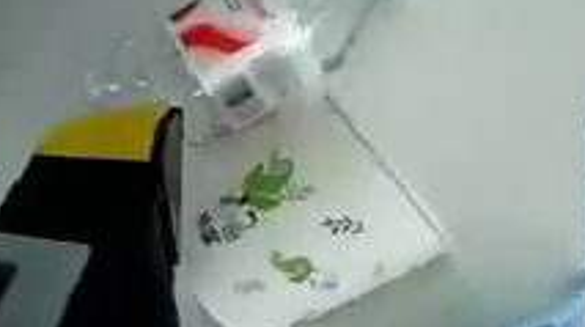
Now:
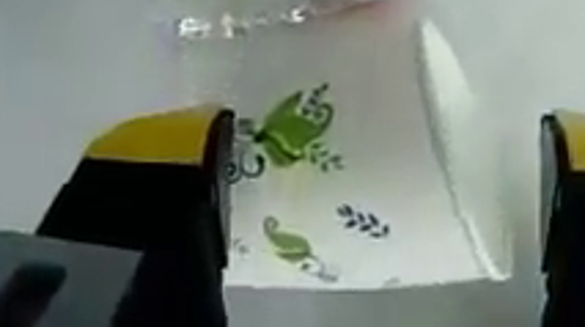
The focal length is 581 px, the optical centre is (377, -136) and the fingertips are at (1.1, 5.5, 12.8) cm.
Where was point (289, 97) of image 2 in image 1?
[253, 168]
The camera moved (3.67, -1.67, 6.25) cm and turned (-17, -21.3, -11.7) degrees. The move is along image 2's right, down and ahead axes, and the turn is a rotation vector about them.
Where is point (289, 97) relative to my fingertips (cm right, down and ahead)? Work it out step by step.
Same point in image 1: (253, 168)
Lens distortion: too large to triangulate
Depth: about 13.8 cm
Right of the camera: about -2.2 cm
Down from the camera: about 5.9 cm
From the fingertips = (right, down, depth) - fingertips = (-2.2, 5.9, 13.8) - (1.1, 5.5, 12.8) = (-3.3, 0.4, 1.0) cm
Between the fingers? maybe
